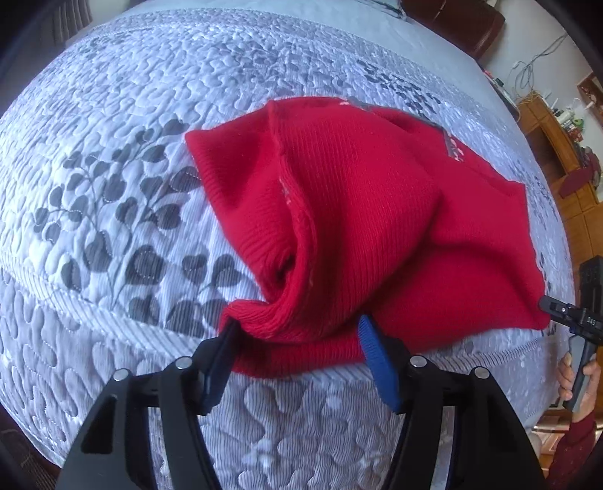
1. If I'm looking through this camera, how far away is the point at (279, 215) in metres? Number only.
0.117
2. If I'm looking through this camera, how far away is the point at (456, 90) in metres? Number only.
0.393
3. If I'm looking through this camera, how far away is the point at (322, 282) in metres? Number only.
0.111
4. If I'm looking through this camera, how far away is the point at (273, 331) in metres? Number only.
0.105
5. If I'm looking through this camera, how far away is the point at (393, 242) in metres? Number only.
0.119
